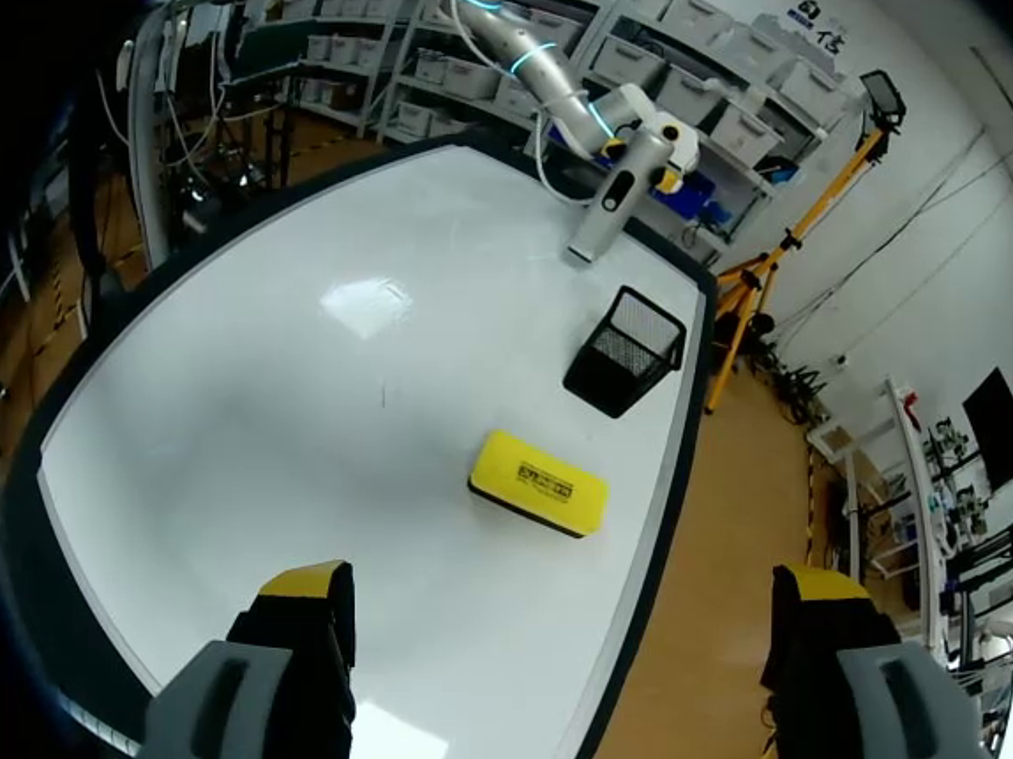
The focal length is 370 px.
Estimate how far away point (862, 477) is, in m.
2.343
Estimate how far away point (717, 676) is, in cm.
105.4
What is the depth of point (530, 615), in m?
0.250
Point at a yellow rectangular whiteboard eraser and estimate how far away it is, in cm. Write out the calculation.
Position in the image: (528, 480)
Endpoints: (478, 457), (602, 516)
Apparent span = sqrt((602 - 478)^2 + (516 - 457)^2) = 137 px
Real span ≈ 10.8 cm
Distance from the camera = focal length * real span / apparent span = 370 * 10.8 / 137 = 29.2 cm
